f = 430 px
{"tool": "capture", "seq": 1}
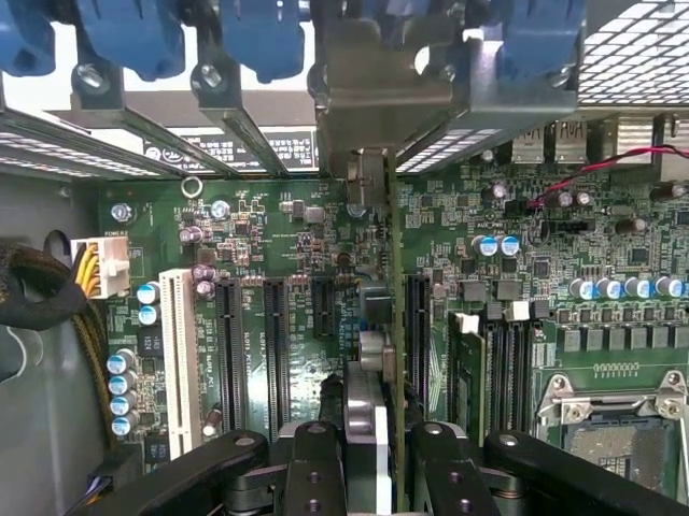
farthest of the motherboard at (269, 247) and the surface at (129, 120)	The motherboard at (269, 247).
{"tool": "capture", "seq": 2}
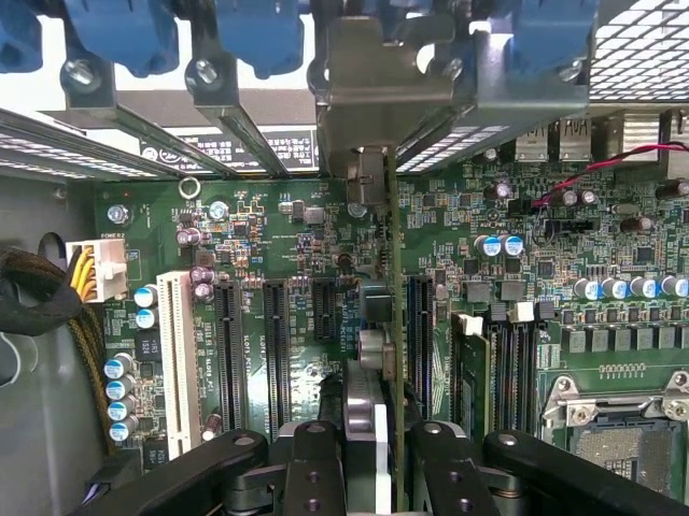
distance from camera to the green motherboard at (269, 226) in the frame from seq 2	179 mm.
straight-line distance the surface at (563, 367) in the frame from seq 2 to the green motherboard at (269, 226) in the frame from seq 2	145 mm.
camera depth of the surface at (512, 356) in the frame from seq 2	186 mm.
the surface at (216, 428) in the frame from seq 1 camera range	183 mm.
